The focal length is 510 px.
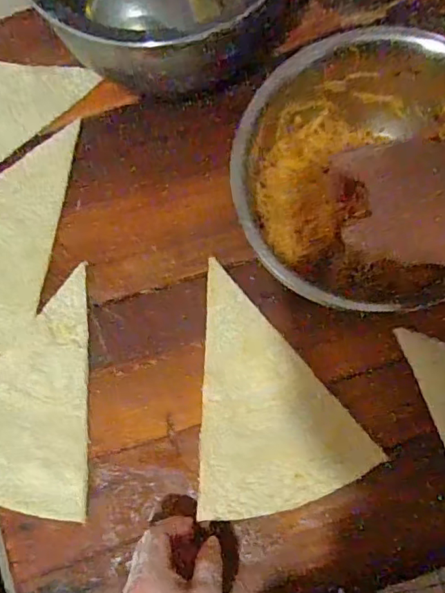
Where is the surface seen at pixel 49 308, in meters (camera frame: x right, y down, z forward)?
(-0.179, 0.014, 0.525)

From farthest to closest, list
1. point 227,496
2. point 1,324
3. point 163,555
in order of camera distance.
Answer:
point 1,324
point 227,496
point 163,555

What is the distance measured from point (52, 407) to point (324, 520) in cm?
29.1

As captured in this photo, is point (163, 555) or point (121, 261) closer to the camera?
point (163, 555)

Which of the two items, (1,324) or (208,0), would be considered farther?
(208,0)

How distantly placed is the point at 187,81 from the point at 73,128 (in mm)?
127

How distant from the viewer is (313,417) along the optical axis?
0.50 meters

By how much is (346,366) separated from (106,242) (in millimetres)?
277

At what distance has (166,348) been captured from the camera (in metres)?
0.52

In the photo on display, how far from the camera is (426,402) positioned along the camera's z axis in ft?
1.60

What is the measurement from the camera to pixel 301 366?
0.50m

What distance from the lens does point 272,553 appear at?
46.5cm

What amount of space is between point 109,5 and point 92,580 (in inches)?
22.25

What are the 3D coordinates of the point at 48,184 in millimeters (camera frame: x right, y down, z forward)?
(-182, -114, 553)

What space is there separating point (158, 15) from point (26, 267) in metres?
0.29

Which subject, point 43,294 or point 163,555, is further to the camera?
point 43,294

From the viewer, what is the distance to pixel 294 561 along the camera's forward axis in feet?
1.51

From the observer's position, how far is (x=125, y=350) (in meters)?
0.52

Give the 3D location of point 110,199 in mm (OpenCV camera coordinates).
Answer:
(-119, -99, 560)

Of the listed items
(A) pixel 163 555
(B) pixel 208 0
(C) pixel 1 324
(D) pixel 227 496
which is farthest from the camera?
(B) pixel 208 0

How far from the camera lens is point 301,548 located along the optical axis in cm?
46.5

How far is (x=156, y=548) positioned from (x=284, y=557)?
0.15 meters

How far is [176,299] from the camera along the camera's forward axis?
53.0 centimetres
